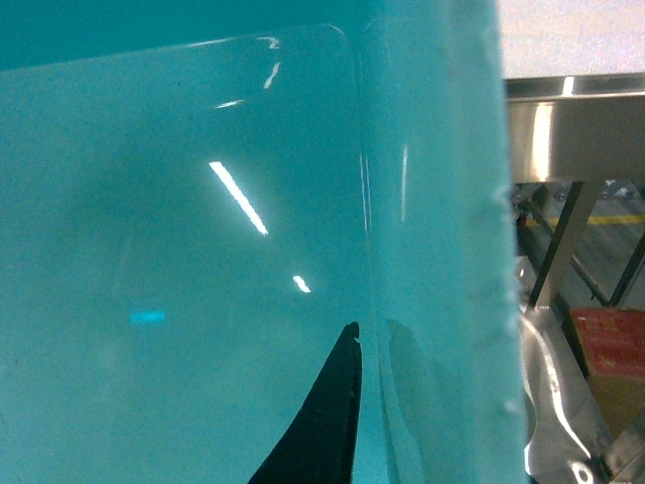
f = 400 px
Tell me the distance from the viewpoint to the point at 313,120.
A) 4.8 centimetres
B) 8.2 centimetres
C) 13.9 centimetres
C)
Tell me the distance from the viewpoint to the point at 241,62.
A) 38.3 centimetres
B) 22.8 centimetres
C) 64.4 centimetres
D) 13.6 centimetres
D)
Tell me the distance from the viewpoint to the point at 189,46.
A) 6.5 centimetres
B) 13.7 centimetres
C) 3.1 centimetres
B)
